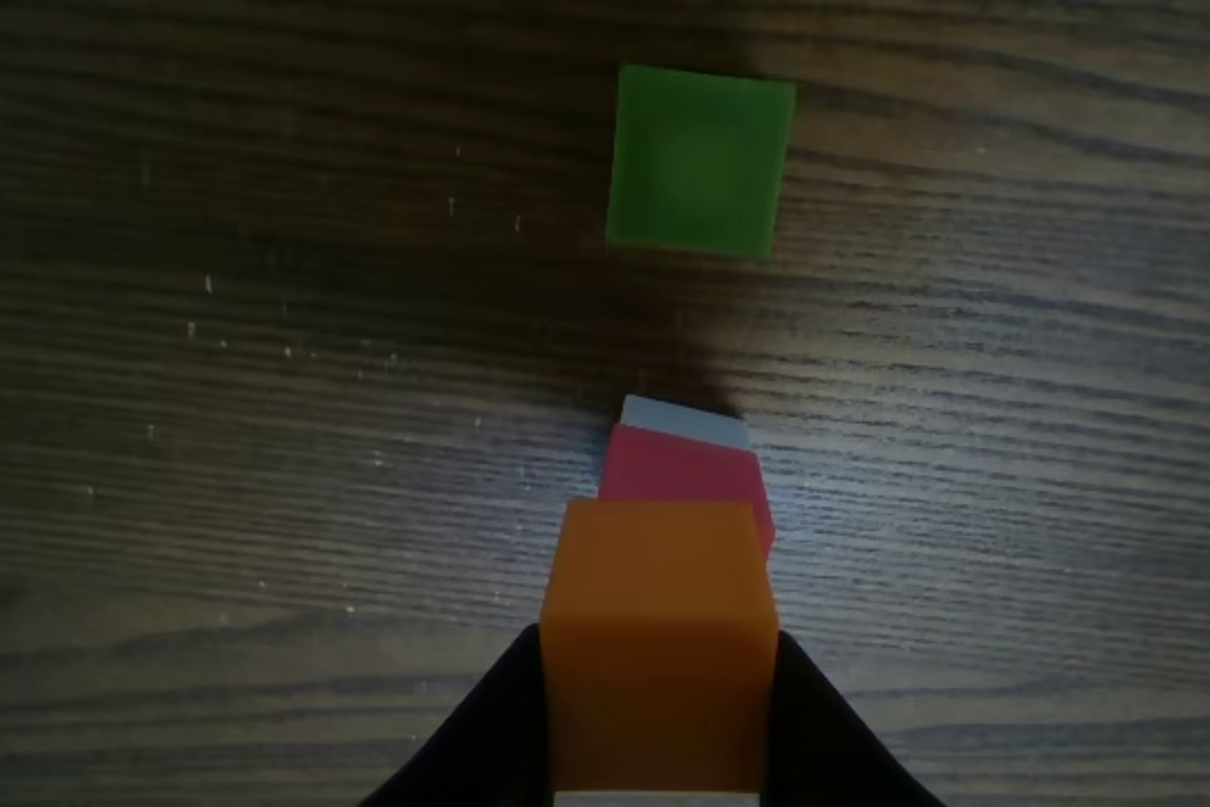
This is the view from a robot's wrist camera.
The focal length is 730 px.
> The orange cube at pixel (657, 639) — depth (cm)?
Its depth is about 8.1 centimeters.
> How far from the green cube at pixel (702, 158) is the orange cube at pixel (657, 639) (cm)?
Around 6.9 centimeters, point to point.
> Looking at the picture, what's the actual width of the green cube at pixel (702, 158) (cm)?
Looks like 2.5 centimeters.
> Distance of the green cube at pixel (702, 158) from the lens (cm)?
I'd estimate 10.9 centimeters.
